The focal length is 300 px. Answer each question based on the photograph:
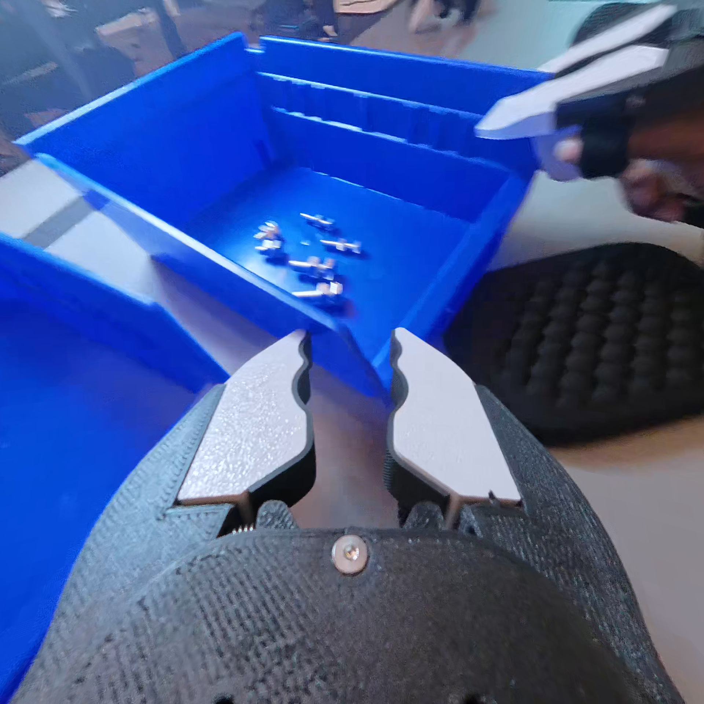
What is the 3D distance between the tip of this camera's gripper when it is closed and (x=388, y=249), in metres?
0.143

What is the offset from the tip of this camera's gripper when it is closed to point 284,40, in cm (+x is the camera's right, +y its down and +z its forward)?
(-5.7, -25.8, 10.9)

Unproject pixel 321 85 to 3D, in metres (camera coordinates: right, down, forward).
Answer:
(-0.027, -0.231, 0.256)

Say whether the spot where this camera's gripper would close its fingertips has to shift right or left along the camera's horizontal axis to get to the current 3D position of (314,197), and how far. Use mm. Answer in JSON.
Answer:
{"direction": "left", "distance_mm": 38}

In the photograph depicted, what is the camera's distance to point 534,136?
18.5 centimetres

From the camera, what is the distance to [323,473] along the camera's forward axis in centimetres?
17.7

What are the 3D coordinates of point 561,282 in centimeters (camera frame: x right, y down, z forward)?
(14.7, -4.9, 20.8)

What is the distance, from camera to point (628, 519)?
153mm

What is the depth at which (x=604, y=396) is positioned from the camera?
0.542 feet

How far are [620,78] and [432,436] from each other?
197 millimetres

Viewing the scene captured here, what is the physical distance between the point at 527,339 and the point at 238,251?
25.0cm

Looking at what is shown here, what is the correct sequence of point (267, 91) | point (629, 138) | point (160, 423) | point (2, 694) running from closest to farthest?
point (2, 694) → point (629, 138) → point (160, 423) → point (267, 91)

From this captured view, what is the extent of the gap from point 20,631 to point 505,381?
0.246 m

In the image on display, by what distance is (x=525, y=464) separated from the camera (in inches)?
2.73

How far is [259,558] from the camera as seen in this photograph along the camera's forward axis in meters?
0.049

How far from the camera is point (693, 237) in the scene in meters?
0.238

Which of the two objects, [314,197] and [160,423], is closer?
[160,423]

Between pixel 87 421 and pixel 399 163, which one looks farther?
pixel 399 163

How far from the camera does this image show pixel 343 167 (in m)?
0.301

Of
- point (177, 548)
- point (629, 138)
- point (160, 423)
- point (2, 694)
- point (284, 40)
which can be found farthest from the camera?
point (284, 40)

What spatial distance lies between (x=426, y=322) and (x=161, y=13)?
0.826 metres

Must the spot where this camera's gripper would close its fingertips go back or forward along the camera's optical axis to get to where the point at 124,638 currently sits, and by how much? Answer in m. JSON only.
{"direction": "back", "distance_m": 0.104}

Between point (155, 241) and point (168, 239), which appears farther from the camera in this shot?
point (155, 241)

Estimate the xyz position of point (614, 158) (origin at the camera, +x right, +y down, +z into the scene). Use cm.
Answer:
(14.1, -10.4, 15.8)

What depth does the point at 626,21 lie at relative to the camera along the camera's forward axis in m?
0.165

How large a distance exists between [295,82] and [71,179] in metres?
0.201

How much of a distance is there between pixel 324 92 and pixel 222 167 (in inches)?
4.97
